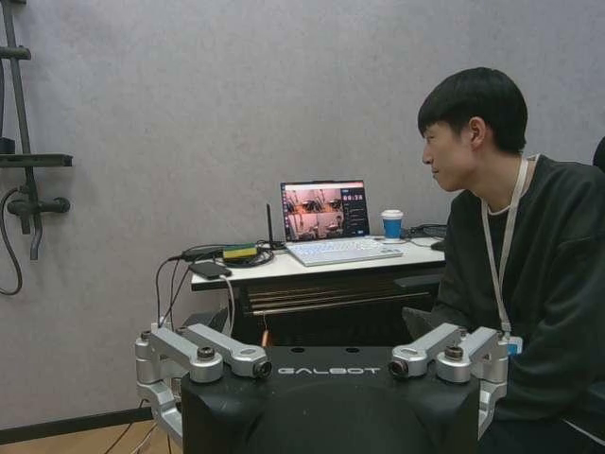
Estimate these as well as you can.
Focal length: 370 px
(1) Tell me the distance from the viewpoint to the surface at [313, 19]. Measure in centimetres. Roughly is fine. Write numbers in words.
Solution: One hundred fifty-one centimetres
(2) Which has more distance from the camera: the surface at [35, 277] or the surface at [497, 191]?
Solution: The surface at [35, 277]
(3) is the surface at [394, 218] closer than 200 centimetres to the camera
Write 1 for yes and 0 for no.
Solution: 1
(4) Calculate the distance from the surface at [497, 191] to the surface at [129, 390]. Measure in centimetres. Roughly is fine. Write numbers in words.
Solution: One hundred fifty-eight centimetres
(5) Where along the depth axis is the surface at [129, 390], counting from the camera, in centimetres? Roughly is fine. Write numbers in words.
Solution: One hundred fifty-five centimetres
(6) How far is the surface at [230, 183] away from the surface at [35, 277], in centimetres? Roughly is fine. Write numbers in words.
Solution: Eighty-three centimetres
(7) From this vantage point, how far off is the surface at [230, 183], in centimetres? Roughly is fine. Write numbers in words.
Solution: One hundred fifty-three centimetres
